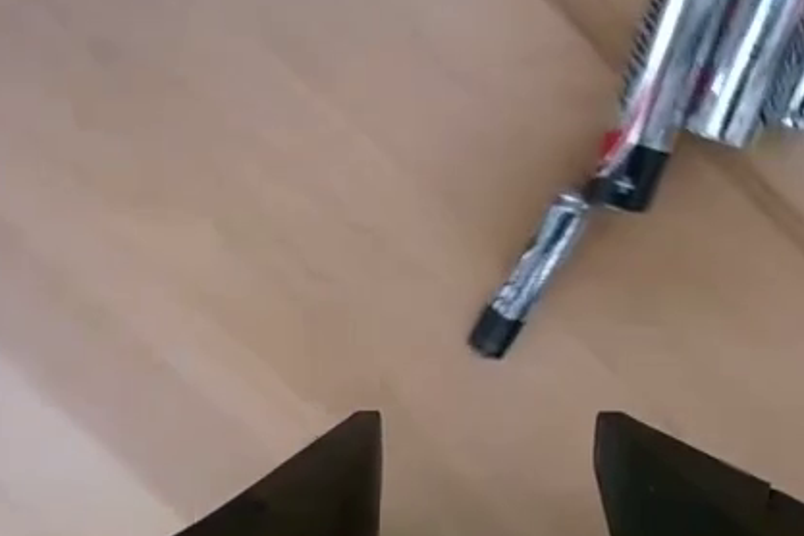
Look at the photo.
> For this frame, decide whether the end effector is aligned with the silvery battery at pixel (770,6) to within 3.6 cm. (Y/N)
N
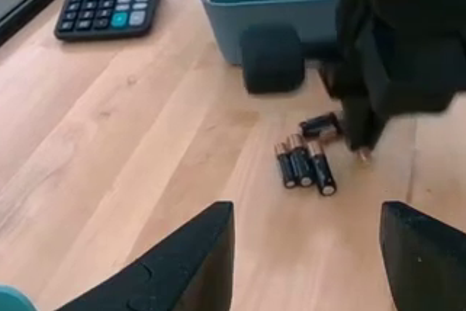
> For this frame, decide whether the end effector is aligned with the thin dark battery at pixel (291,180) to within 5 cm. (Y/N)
N
